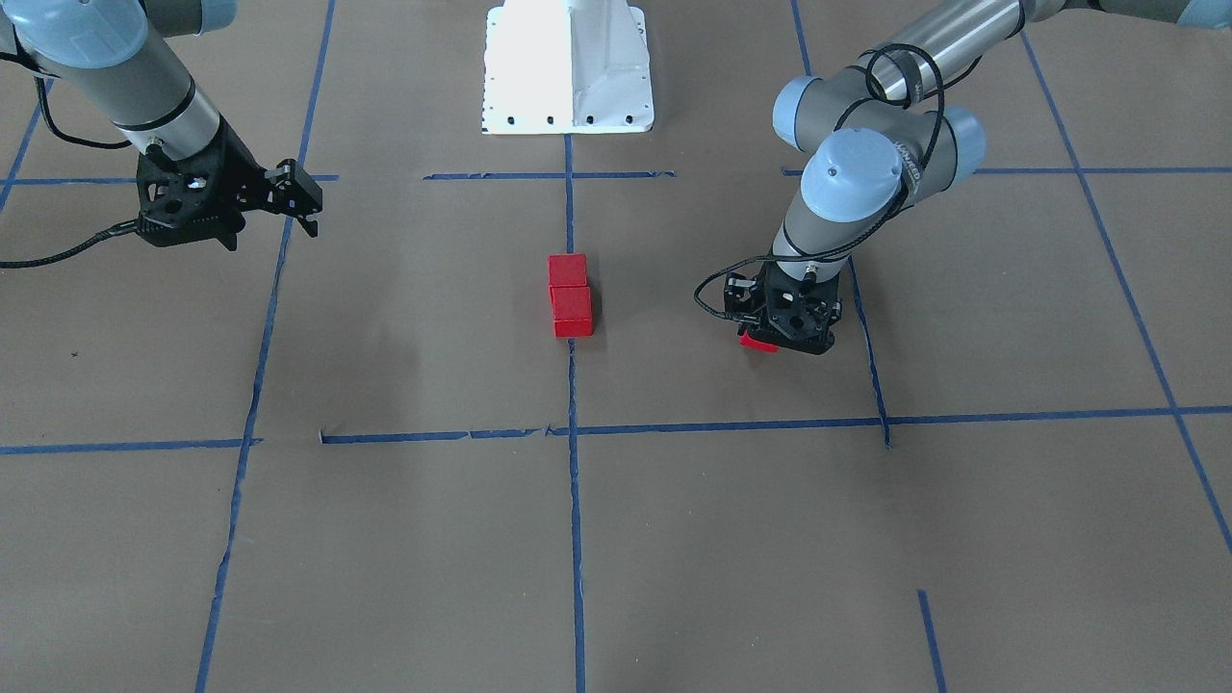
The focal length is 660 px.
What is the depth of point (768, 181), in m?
1.010
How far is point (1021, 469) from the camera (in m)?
0.844
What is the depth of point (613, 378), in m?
0.867
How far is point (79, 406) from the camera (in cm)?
81.9
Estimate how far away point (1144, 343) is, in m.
0.923
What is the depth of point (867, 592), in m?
0.767
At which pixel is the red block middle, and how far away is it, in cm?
(573, 308), 84.8 cm
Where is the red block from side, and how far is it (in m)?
(564, 269), 0.872 m
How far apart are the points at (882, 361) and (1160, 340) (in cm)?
40.3
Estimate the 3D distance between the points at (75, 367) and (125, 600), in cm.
31.0
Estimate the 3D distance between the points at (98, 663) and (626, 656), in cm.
56.5
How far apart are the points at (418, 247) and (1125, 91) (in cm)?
119.4
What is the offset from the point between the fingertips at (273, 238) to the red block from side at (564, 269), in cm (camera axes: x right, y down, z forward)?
32.0, 2.2, 11.8
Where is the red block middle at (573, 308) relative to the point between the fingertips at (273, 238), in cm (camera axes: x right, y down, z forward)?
33.3, 7.4, 9.4
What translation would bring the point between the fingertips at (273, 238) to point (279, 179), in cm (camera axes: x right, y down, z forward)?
4.9, -4.5, -8.3
